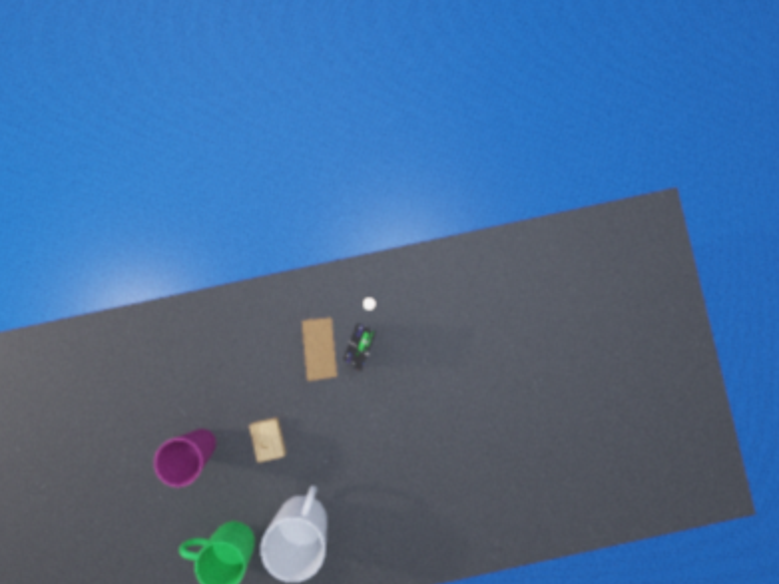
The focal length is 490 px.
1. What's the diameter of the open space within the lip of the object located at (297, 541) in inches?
about 3.7 inches
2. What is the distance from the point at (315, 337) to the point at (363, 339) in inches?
about 3.6 inches
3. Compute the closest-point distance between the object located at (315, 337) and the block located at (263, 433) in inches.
about 3.4 inches
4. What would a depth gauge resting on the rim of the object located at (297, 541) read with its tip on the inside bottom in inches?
about 3.9 inches
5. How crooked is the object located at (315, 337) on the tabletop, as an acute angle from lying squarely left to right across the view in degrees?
about 84°
